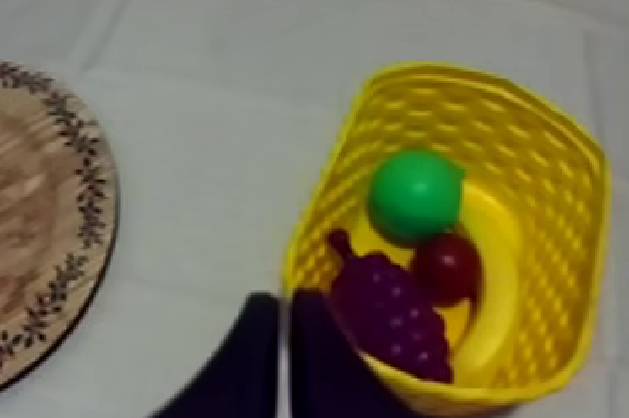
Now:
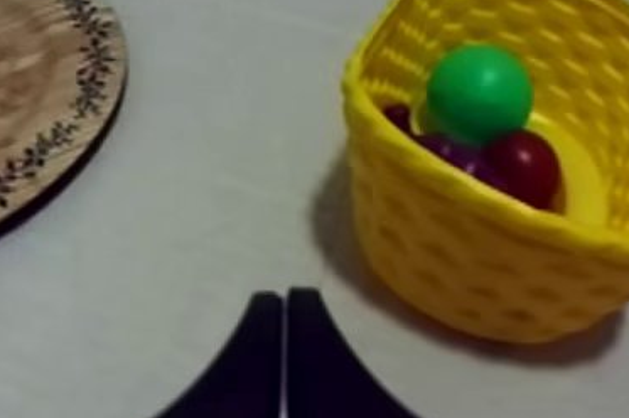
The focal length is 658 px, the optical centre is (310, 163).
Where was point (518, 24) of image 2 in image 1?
[453, 119]
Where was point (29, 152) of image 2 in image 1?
[52, 286]
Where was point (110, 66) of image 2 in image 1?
[103, 190]
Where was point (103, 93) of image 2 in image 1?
[102, 220]
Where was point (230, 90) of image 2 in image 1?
[206, 195]
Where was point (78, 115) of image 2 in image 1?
[85, 246]
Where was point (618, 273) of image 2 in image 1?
[493, 404]
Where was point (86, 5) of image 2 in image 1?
[73, 119]
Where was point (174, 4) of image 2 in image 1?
[150, 99]
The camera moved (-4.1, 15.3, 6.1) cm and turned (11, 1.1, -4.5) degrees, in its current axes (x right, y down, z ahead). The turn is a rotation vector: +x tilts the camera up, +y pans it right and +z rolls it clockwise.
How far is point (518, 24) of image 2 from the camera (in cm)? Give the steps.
In image 1: (453, 119)
Lens distortion: too large to triangulate
Depth by eye ≈ 39.6 cm
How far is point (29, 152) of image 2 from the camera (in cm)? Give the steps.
In image 1: (52, 286)
Lens distortion: too large to triangulate
Depth by eye ≈ 33.2 cm
